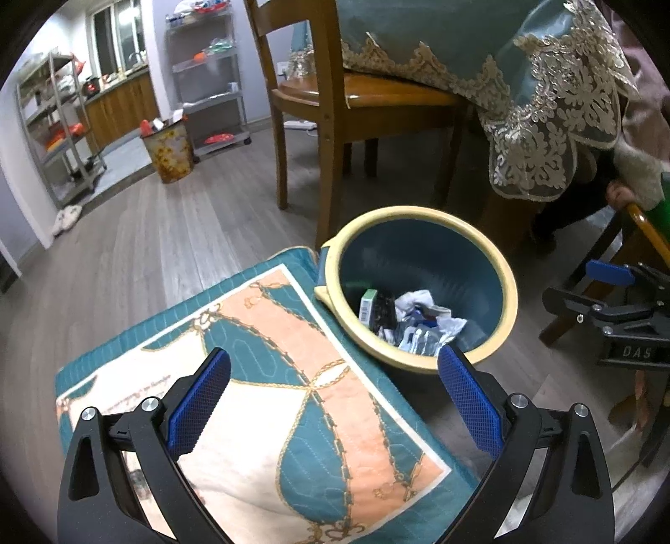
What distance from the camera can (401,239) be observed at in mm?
413

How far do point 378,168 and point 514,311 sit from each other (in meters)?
0.887

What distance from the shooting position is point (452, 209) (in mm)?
821

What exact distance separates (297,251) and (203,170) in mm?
1038

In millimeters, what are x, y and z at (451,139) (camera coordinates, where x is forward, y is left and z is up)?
(518, -281, 335)

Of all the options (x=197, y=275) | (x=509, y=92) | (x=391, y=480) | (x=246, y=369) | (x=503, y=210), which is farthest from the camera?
(x=197, y=275)

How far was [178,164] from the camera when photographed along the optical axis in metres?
0.989

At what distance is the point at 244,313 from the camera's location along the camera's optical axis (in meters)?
0.308

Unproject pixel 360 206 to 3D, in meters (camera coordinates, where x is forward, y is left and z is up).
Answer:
(0.825, -0.080, 0.230)

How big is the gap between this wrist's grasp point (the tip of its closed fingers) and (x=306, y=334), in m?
0.165

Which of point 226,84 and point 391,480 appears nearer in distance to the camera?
point 391,480

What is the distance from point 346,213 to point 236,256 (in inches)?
14.28

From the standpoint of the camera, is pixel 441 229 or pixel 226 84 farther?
pixel 226 84

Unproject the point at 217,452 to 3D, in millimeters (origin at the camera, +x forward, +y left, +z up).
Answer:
(203, 125, -186)

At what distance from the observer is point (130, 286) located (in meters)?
0.634

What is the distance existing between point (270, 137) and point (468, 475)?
155.9cm

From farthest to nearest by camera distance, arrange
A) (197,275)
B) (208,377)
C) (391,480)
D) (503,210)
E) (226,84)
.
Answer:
(226,84), (197,275), (503,210), (391,480), (208,377)

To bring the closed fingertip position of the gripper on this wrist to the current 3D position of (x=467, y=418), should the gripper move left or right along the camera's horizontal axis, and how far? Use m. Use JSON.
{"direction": "right", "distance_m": 0.049}

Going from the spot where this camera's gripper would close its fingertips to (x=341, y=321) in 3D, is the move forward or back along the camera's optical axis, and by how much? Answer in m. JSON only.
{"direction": "forward", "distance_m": 0.140}

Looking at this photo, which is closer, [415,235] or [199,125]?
[415,235]

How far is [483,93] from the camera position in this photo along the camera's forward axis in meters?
0.360

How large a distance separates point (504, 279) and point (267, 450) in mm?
357

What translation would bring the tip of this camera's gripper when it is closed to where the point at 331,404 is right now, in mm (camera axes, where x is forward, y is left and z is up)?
(109, 4, -96)

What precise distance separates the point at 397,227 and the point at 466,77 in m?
0.375

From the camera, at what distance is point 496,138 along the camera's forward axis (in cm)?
36.6

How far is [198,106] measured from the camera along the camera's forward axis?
3.026 feet

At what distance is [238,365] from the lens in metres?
0.268
